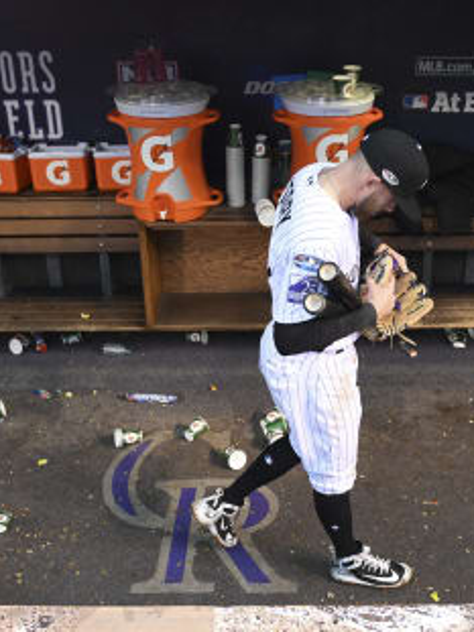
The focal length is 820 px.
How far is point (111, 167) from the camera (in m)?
5.547
